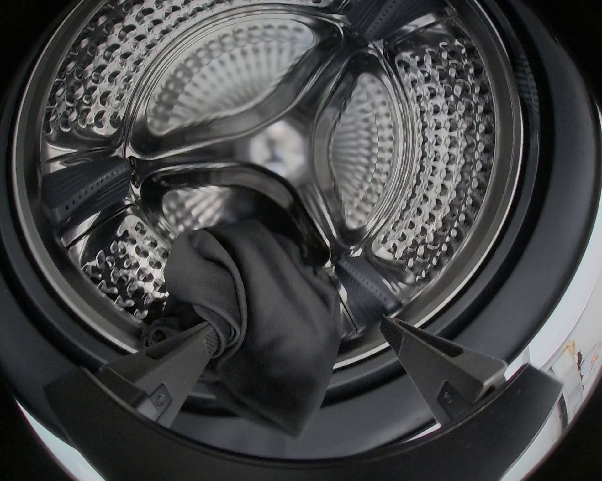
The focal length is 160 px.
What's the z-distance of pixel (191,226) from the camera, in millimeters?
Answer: Maybe 237 millimeters.
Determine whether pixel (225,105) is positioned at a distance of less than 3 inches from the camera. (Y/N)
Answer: N
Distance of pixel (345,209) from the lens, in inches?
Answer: 11.3 inches or so.
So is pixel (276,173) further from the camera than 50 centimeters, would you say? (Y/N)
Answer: N
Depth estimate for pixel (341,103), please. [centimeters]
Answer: Depth: 18.5 centimeters.
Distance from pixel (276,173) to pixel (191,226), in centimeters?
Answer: Approximately 16.3 centimeters.
